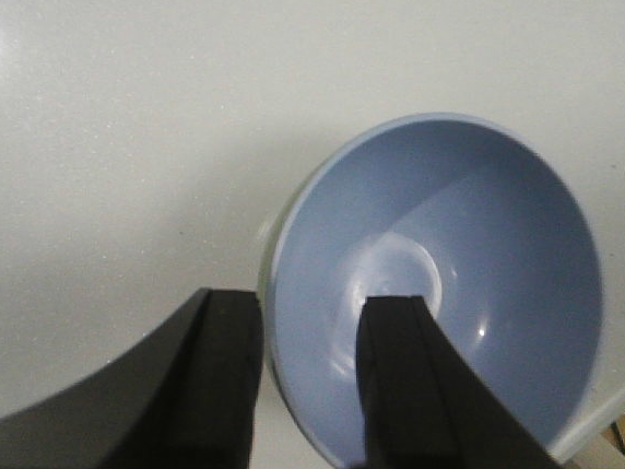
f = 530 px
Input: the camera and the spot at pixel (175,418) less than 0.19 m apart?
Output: yes
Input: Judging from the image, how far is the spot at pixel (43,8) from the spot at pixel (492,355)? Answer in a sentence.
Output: The actual distance between the spot at pixel (43,8) and the spot at pixel (492,355) is close to 0.251 m.
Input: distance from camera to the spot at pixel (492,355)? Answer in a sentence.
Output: Along the camera's viewing axis, the spot at pixel (492,355) is 0.238 m out.
